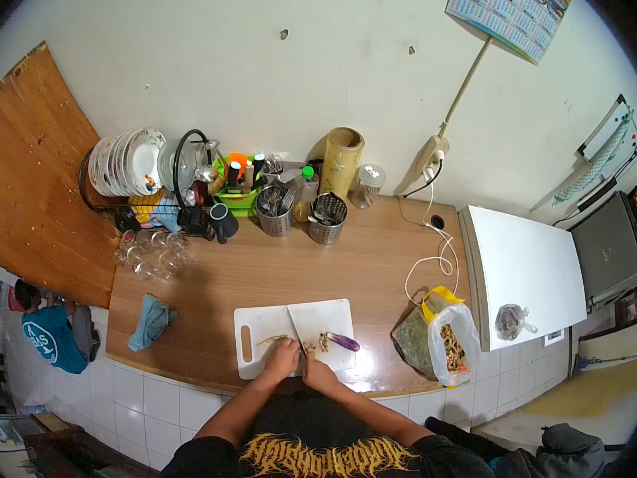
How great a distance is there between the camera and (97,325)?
1.230 metres

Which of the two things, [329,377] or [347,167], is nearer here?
[329,377]

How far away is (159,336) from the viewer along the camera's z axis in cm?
65.1

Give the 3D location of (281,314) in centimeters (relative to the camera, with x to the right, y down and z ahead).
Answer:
(-11.3, 23.4, 72.7)

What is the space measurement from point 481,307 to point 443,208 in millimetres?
441

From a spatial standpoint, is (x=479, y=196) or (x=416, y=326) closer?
(x=416, y=326)

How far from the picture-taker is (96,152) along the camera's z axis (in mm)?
440

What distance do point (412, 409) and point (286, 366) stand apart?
4.149 ft

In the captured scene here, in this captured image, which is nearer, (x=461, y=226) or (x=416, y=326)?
(x=416, y=326)

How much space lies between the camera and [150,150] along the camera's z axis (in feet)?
1.858

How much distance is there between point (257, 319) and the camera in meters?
0.715

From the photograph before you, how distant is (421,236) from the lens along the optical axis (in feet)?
2.874

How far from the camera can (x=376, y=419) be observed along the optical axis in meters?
0.403

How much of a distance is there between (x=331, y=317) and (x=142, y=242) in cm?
71.1

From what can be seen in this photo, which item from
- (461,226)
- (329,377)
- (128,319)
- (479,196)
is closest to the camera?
(329,377)

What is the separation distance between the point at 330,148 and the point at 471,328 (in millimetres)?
656

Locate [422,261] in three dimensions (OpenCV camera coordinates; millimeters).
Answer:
(381, 78, 838)

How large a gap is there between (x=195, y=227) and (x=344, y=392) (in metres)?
0.674

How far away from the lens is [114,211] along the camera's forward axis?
2.244ft

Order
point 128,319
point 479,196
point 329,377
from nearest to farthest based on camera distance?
point 329,377, point 128,319, point 479,196

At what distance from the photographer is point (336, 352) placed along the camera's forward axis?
69.5 centimetres

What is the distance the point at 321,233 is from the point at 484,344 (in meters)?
0.715

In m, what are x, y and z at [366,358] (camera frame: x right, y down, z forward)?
(0.158, 0.376, 0.698)
